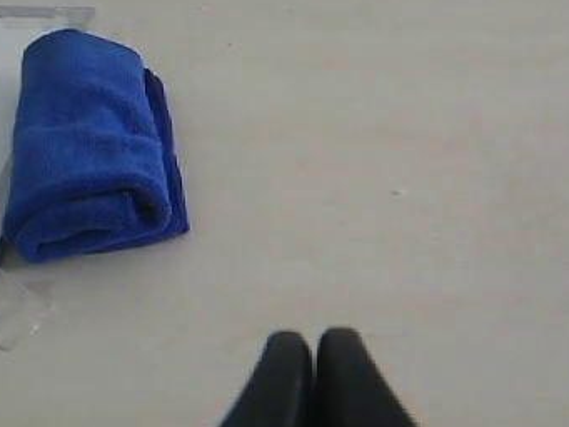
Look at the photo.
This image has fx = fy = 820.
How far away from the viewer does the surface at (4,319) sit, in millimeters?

361

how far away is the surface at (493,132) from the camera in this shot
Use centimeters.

47.4

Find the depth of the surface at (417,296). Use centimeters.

37.2

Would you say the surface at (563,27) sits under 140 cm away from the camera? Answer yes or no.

Yes

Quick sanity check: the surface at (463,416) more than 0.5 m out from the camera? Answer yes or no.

No

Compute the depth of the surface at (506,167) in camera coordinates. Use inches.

17.6

